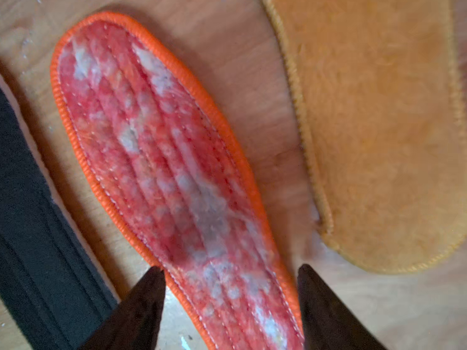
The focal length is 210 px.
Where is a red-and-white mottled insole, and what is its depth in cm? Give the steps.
Pixel: (159, 157)
Opposite edges: (128, 228), (233, 160)
Span in the image = sqrt((233 - 128)^2 + (228 - 160)^2) = 125 px
True span ≈ 6.2 cm
Depth = focal length * true span / span in the image = 210 * 6.2 / 125 = 10.4 cm
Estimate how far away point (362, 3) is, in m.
0.082
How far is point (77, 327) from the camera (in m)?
0.127
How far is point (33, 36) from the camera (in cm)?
10.6
